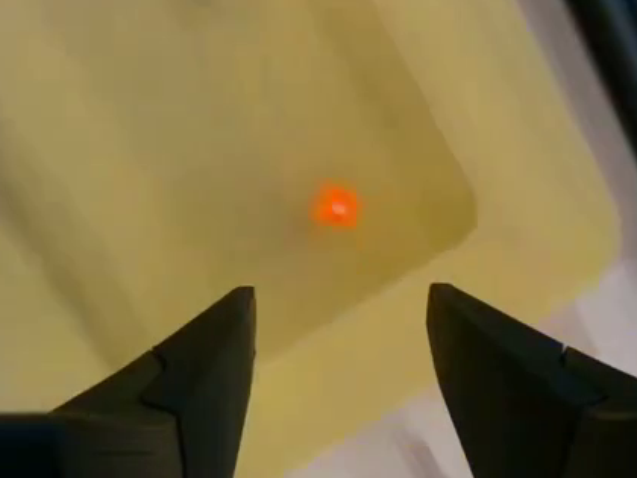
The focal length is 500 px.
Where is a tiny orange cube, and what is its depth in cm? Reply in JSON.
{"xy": [335, 207], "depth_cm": 21.3}
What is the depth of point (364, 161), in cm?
21.4
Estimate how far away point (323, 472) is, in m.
0.23
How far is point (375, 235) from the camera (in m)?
0.22
